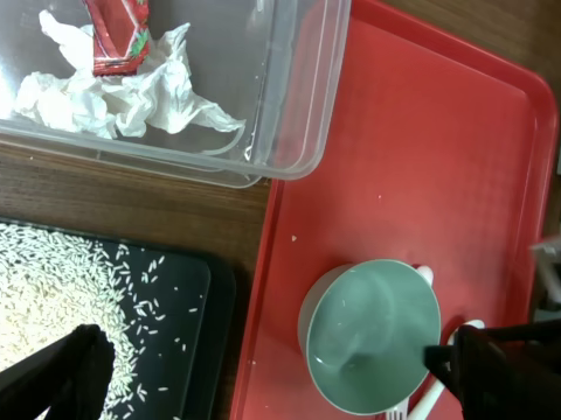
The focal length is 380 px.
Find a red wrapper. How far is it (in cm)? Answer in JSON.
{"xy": [132, 48], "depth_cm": 21.0}
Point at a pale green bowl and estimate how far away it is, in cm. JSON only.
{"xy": [368, 326], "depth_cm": 33.2}
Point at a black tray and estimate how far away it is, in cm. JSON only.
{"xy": [184, 371], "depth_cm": 28.0}
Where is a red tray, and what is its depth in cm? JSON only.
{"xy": [423, 193], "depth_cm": 35.3}
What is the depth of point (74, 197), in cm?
25.3
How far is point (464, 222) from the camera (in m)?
0.37
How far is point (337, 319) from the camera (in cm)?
32.2
